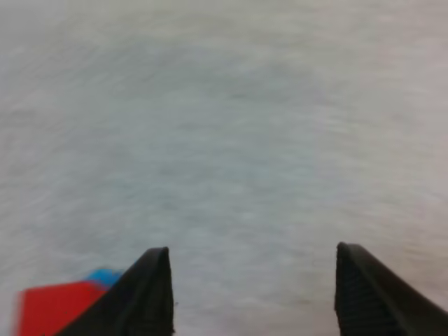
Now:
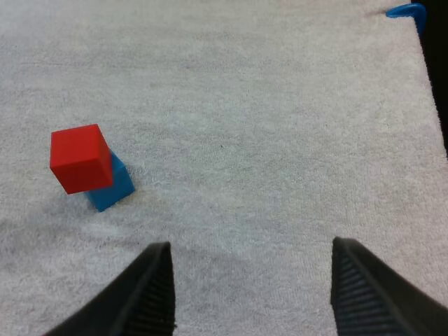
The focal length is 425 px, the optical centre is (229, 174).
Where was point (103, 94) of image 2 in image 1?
[108, 129]
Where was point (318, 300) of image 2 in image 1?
out of view
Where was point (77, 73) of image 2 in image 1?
[70, 84]
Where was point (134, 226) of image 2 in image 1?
out of view
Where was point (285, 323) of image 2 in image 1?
out of view
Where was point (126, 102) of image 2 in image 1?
[140, 150]
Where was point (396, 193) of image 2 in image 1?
out of view
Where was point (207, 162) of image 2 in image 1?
[256, 285]
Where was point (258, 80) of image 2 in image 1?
[338, 127]
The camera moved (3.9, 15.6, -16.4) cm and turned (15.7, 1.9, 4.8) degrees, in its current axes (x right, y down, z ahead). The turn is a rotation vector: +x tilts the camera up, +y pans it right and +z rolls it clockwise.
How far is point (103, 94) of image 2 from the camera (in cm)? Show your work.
Match in image 1: (108, 129)
Lens distortion: small
Corrected for the turn = (108, 129) rotated by (-15.7, -1.9, -4.8) degrees = (93, 258)
Shift in y = 258 - 94 = 164 px
Pixels from centre = 258 - 174 = 84 px
Depth = (focal length × move down - pixels from centre × move ahead) / shift = (425 × 15.6 - 84 × (-16.4)) / 164 = (6630 - (-1377.6)) / 164 = 8007.6 / 164 = 48.8 cm
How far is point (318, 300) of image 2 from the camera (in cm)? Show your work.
Match in image 1: out of view, so can't triangulate
Depth ≈ 31.7 cm
